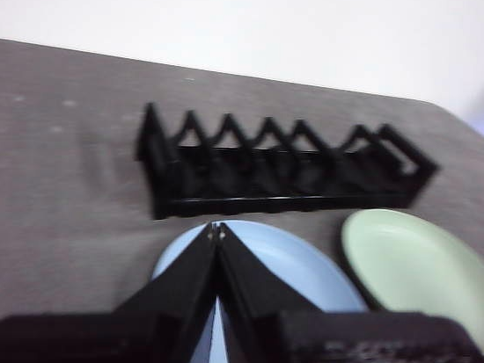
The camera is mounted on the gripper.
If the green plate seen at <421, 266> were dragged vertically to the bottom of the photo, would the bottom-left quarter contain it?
no
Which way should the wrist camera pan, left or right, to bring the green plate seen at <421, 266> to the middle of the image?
right
